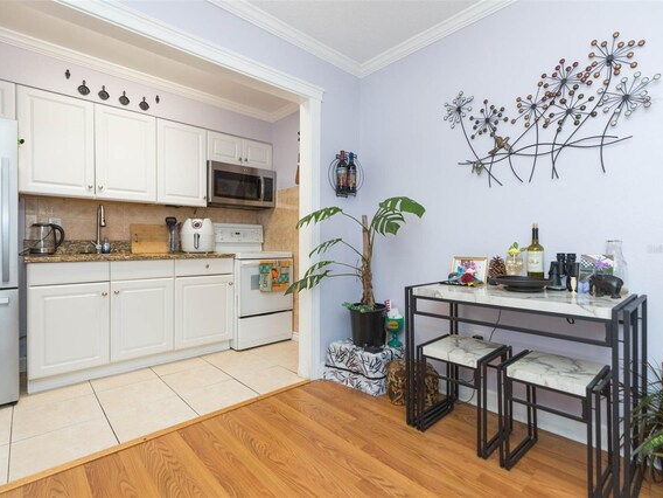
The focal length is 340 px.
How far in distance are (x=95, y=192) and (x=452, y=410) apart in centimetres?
309

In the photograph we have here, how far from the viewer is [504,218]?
2.08 meters

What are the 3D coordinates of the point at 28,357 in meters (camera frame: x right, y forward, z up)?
(-2.00, 2.13, -0.71)

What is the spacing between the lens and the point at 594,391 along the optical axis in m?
1.33

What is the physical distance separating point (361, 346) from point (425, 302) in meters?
0.57

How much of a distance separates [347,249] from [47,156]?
238 centimetres

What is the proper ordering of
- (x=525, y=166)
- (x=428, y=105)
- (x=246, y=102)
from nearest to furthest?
(x=525, y=166), (x=428, y=105), (x=246, y=102)

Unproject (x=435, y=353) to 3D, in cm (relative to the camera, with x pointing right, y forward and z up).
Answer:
(55, 183, -56)

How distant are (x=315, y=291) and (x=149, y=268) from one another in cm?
137

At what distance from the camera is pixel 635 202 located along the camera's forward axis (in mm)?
1673

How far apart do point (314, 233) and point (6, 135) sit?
1.99 metres

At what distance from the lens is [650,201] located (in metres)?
1.64

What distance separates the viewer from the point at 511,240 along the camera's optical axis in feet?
6.73

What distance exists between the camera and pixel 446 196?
2.33 metres

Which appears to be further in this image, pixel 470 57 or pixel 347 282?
pixel 347 282

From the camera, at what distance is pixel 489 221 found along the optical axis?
2142 millimetres

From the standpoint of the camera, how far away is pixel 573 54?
6.03 feet

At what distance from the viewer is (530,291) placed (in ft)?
5.53

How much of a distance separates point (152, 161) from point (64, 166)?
25.8 inches

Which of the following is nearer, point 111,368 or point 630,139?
point 630,139

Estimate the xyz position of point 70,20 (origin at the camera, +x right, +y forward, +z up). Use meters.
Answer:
(-1.30, 1.62, 1.13)

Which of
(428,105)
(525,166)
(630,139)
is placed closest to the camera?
(630,139)

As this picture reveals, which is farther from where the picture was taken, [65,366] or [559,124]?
[65,366]
